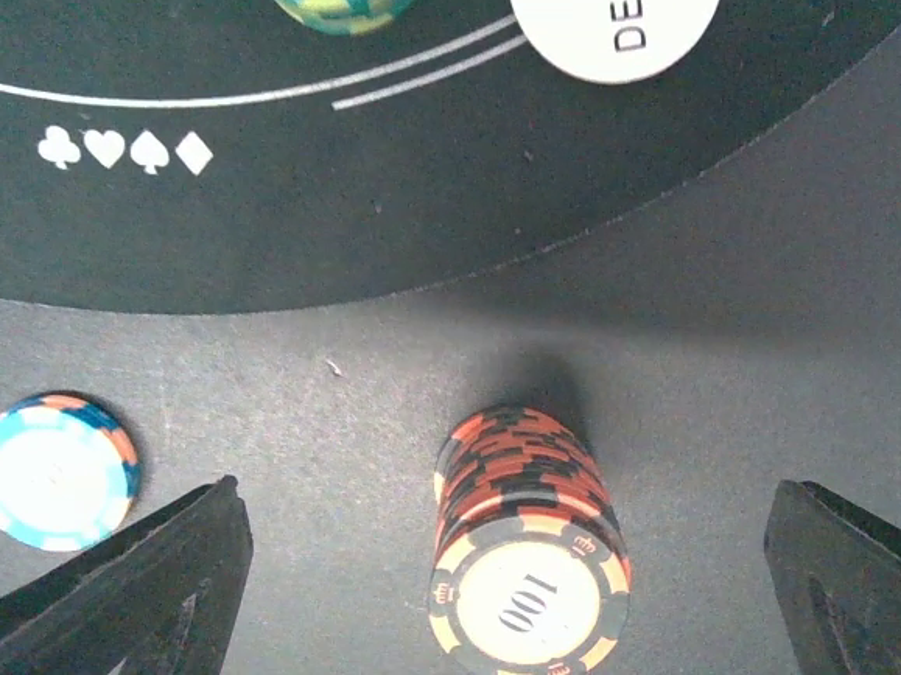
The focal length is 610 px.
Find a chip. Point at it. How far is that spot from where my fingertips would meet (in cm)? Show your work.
Where the fingertips would meet: at (509, 515), depth ≈ 9.6 cm
Chip: at (70, 472), depth ≈ 15.5 cm
Forward = object depth − fingertip depth = 15.5 − 9.6 = 5.9 cm
Right of the fingertips ≈ -11.1 cm
Down from the fingertips ≈ 1.0 cm
Total distance = √(forward² + right² + down²) = √(5.9² + (-11.1)² + 1.0²) = 12.6 cm
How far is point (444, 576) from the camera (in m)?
0.118
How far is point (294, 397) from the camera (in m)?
0.157
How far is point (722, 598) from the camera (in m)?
0.168
